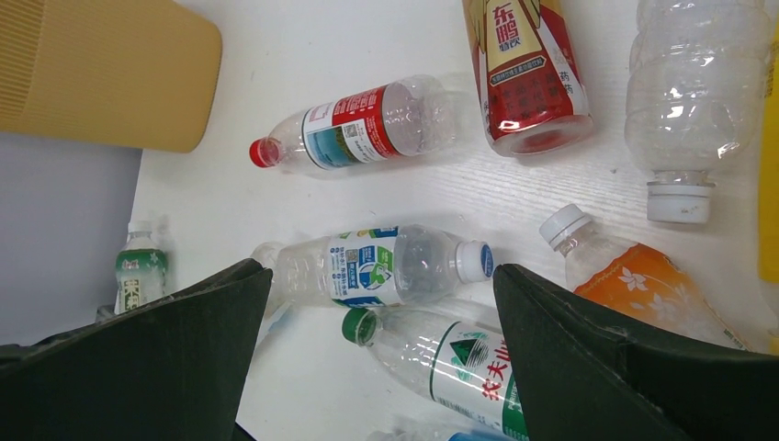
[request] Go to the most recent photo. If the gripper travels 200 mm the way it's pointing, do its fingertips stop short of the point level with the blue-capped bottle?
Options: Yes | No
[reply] No
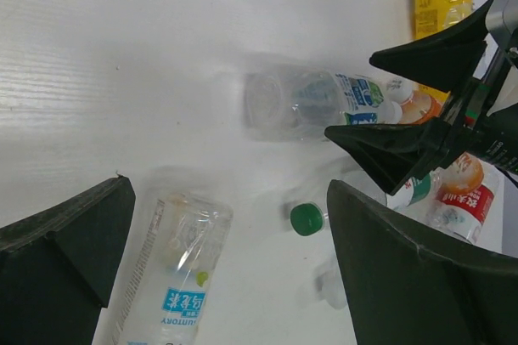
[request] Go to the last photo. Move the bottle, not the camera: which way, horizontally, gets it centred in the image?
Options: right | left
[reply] right
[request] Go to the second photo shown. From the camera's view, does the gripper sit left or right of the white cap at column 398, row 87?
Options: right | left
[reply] left
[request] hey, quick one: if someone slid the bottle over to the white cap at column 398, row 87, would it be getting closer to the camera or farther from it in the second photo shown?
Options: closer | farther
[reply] farther
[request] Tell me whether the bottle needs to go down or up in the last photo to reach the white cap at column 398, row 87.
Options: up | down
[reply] up
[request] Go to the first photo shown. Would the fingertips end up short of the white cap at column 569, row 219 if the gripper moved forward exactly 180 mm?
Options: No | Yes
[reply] No
